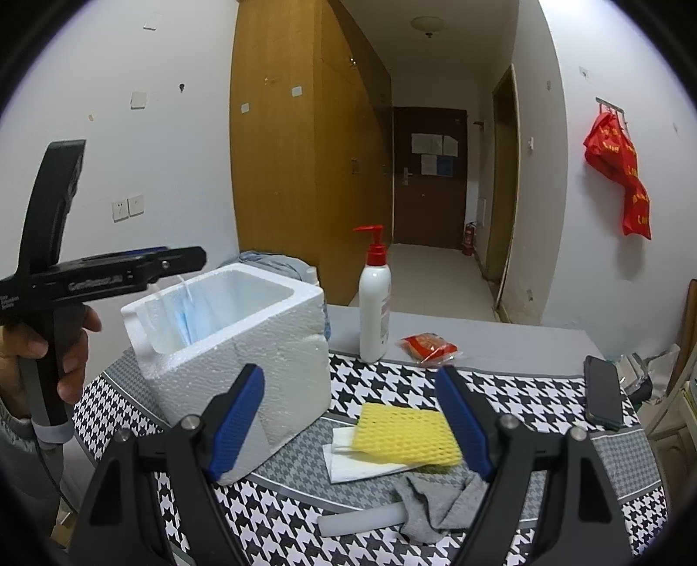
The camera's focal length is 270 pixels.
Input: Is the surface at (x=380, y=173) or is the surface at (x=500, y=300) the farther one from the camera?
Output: the surface at (x=380, y=173)
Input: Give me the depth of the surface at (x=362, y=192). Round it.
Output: approximately 2.2 metres
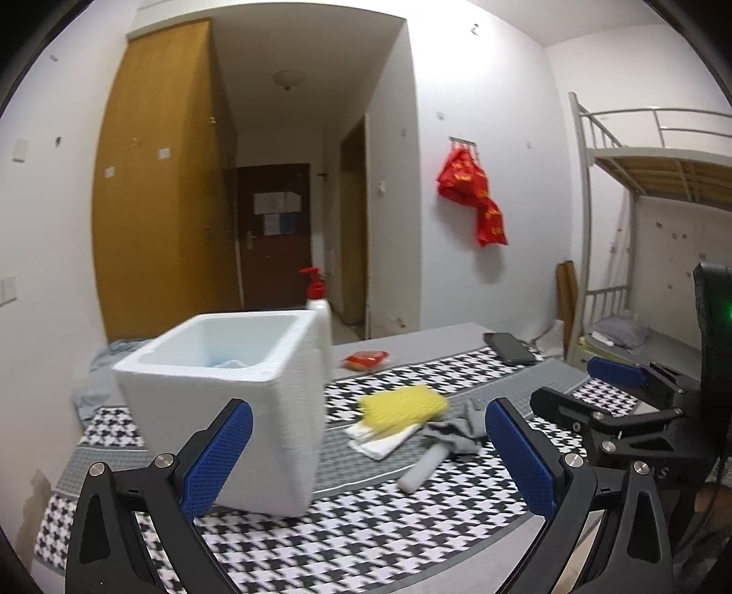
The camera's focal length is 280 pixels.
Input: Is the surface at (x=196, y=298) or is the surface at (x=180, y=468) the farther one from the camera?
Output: the surface at (x=196, y=298)
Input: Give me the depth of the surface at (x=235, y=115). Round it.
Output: approximately 2.4 metres
